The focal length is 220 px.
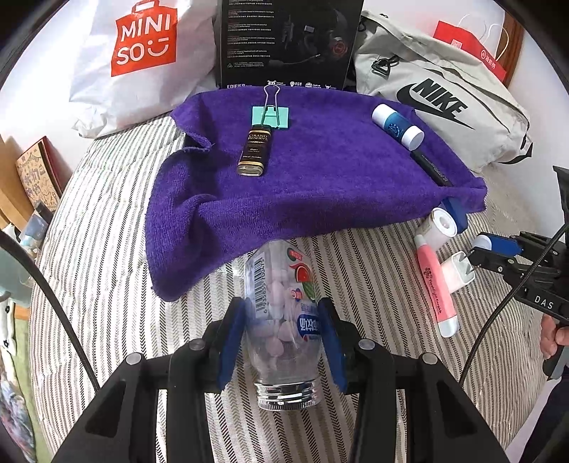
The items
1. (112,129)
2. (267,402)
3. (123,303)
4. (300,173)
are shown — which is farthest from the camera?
(112,129)

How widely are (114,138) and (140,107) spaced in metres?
0.066

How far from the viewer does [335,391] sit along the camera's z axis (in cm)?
10.7

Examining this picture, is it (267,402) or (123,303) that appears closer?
(267,402)

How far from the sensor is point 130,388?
0.047 meters

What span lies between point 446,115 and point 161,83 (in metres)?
0.425

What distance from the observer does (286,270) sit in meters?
0.099

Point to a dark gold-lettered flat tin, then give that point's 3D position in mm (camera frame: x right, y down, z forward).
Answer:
[256, 151], at (-23, -87, 185)

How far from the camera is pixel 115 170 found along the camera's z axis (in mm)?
187

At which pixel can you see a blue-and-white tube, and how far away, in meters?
(398, 126), 0.228 meters

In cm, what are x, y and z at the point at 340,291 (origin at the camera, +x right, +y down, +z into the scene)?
(4.0, 3.0, 14.1)

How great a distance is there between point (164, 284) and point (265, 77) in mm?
333

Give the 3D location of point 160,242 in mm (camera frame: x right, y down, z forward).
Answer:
(-63, -3, 102)

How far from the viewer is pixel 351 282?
5.72 inches

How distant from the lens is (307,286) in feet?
0.331

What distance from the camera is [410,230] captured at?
6.87 inches

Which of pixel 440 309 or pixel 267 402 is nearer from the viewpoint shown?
pixel 267 402

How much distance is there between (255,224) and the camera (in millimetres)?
135

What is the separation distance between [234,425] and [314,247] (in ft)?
0.429

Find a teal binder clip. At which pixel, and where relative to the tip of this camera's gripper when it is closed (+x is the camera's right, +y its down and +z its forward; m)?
(271,116), offset (-0.011, -0.182, 0.086)
